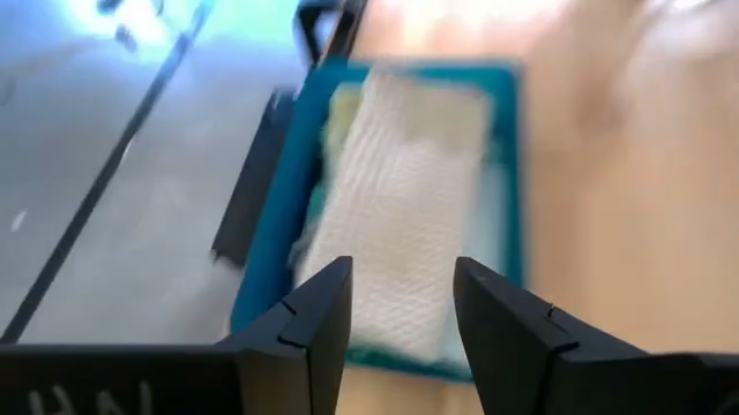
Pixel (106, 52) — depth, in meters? 1.931 meters, roughly.
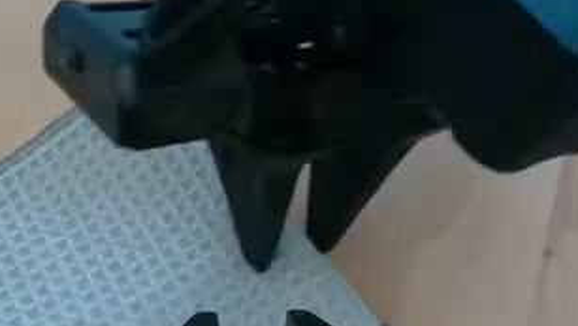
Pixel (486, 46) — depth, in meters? 0.153 meters, roughly.
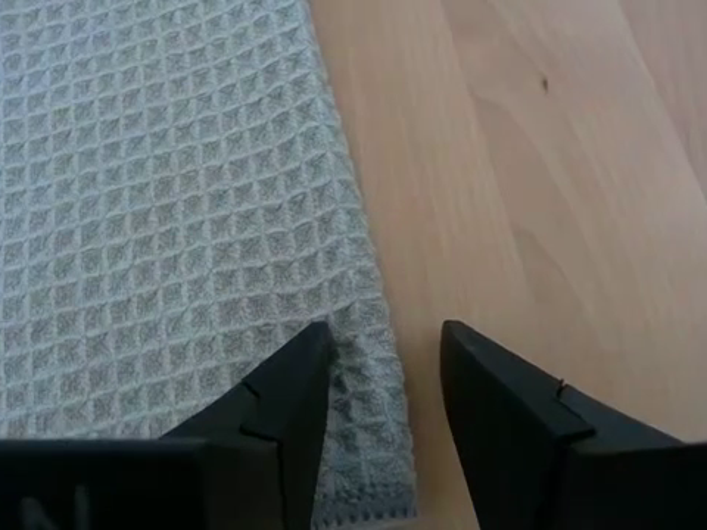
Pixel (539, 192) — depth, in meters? 0.115 meters, roughly.
